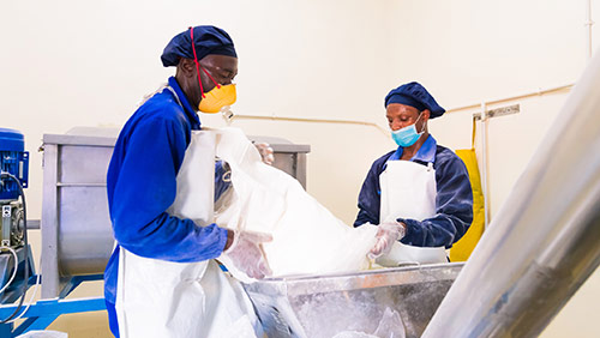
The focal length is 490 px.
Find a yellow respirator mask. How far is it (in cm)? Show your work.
Location: (214, 94)
Endpoints: (190, 28), (221, 108)
Size in the image = sqrt((221 - 190)**2 + (108 - 28)**2) = 86 px
Physical size ~ 32.8 cm
Depth = focal length * physical size / size in the image = 490 * 32.8 / 86 = 186.9 cm
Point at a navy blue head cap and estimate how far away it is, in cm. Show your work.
Location: (201, 42)
Endpoints: (162, 52), (231, 38)
Size in the image = sqrt((231 - 162)**2 + (52 - 38)**2) = 70 px
Physical size ~ 25.3 cm
Depth = focal length * physical size / size in the image = 490 * 25.3 / 70 = 177.1 cm
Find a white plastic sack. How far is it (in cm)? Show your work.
Location: (286, 217)
Endpoints: (216, 155), (352, 271)
Size in the image = sqrt((352 - 216)**2 + (271 - 155)**2) = 179 px
Physical size ~ 59.7 cm
Depth = focal length * physical size / size in the image = 490 * 59.7 / 179 = 163.4 cm
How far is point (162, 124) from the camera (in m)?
1.527
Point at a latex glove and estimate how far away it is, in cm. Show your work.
Location: (250, 253)
Endpoints: (240, 233), (261, 278)
Size in the image = sqrt((261 - 240)**2 + (278 - 233)**2) = 50 px
Physical size ~ 16.4 cm
Depth = focal length * physical size / size in the image = 490 * 16.4 / 50 = 160.7 cm
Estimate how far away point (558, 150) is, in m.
0.663
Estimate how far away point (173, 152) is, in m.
1.558
